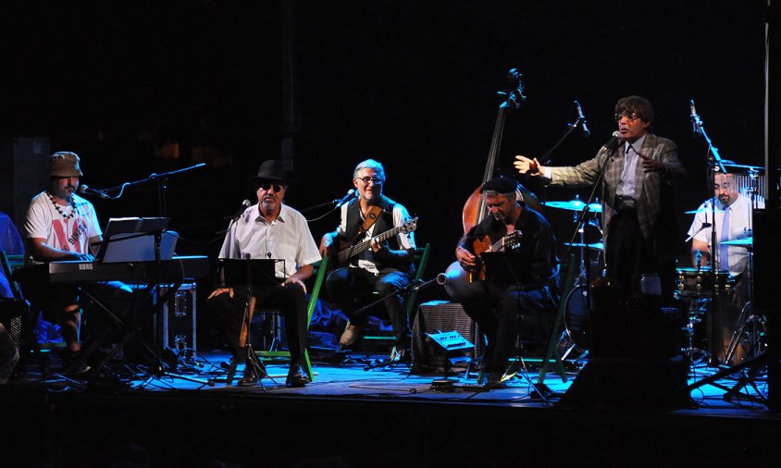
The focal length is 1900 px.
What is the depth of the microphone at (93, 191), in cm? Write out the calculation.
Edges: (78, 188), (110, 196)
Real size across the line of sight ~ 23.7 cm
Apparent size = sqrt((110 - 78)**2 + (196 - 188)**2) = 33 px
Distance = focal length * real size / apparent size = 1900 * 23.7 / 33 = 1364.5 cm
